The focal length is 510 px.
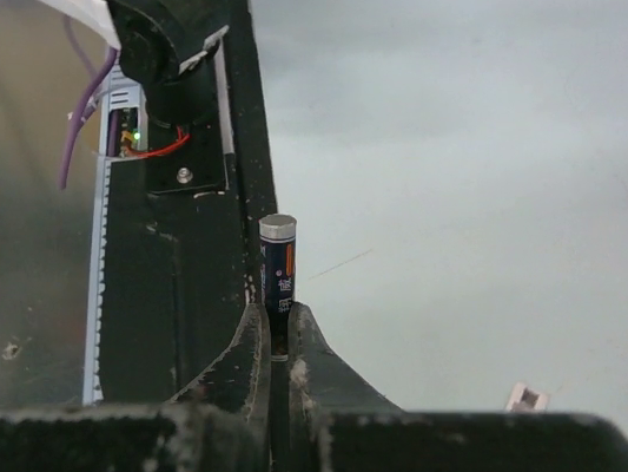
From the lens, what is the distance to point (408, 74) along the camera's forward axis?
0.538m

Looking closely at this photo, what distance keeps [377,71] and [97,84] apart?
291 millimetres

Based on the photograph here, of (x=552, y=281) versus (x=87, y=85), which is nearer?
(x=552, y=281)

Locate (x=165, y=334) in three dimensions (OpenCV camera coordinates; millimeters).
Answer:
(-114, 76, 380)

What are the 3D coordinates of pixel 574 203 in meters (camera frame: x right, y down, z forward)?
(0.227, -0.028, 0.457)

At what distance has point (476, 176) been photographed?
470 mm

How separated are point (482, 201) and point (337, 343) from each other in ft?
0.610

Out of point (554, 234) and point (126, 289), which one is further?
point (554, 234)

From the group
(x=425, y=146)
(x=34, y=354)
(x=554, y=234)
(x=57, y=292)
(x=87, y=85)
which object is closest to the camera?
(x=34, y=354)

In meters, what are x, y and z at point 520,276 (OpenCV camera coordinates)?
(0.166, 0.033, 0.417)

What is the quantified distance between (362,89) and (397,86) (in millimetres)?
36

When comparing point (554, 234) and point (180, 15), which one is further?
point (554, 234)

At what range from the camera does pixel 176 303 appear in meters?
0.395

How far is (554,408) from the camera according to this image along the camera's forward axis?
0.363 m

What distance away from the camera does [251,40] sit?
0.566m

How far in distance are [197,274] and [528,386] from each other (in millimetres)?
265

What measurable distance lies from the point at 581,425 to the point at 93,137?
1.708 ft

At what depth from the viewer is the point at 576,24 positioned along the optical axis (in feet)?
1.919

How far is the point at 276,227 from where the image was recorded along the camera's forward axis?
0.130m

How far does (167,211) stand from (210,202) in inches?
1.49

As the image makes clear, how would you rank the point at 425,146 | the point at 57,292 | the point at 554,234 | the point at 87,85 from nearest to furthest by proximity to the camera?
the point at 57,292 → the point at 554,234 → the point at 425,146 → the point at 87,85

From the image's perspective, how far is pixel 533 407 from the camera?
362 millimetres

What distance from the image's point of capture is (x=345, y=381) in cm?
8.7
